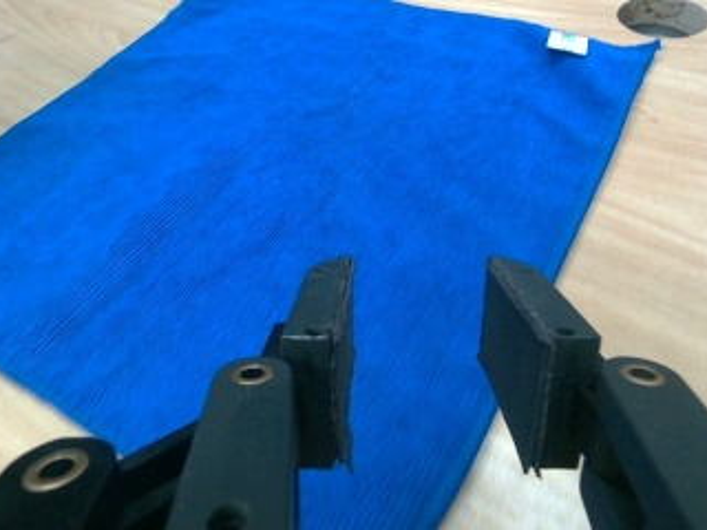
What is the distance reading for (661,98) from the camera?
22.8cm

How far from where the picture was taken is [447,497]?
0.137 meters

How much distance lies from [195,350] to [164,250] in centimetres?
5.4

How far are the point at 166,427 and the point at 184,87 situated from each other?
20.4 cm

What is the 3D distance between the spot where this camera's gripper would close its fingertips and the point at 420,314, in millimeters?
63

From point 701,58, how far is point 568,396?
0.264 metres

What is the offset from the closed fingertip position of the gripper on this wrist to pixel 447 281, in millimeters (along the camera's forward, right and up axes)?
(68, 21, 0)

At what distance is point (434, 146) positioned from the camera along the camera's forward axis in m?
0.225

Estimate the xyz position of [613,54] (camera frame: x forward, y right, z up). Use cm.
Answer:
(25.2, 14.1, 11.5)

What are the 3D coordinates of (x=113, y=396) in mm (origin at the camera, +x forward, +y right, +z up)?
(172, -84, -46)

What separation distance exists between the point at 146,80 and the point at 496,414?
276mm

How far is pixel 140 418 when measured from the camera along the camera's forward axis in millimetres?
166

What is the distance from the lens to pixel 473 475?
0.460 ft

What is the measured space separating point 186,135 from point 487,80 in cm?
16.1

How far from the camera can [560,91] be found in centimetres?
23.8

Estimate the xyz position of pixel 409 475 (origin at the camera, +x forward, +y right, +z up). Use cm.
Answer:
(14.2, 1.7, -6.3)

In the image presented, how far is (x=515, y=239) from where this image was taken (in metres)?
0.187

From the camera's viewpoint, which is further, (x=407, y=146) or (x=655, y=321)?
(x=407, y=146)

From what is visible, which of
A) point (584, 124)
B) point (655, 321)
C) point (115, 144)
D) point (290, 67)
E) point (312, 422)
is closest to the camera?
point (312, 422)

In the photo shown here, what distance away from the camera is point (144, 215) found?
22.4cm

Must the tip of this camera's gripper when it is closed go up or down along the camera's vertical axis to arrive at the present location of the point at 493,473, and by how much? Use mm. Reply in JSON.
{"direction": "down", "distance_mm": 55}

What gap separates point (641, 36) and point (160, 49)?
295mm

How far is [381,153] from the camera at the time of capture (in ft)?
0.744

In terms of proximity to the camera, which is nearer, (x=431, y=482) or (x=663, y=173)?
(x=431, y=482)

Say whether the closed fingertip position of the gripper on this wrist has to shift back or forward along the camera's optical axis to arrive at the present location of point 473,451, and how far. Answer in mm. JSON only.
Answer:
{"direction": "forward", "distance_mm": 32}

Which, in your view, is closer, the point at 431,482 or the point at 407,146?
the point at 431,482

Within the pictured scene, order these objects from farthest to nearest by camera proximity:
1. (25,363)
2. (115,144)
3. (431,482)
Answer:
(115,144) > (25,363) > (431,482)
